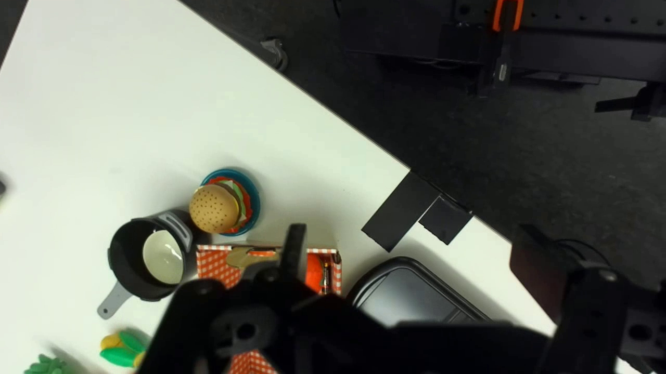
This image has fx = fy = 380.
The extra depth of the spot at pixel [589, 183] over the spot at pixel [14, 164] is 565 mm.
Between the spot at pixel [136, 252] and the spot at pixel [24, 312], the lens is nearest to the spot at pixel [136, 252].
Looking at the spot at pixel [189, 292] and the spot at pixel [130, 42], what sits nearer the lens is the spot at pixel [189, 292].
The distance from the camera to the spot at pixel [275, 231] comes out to 562 mm.
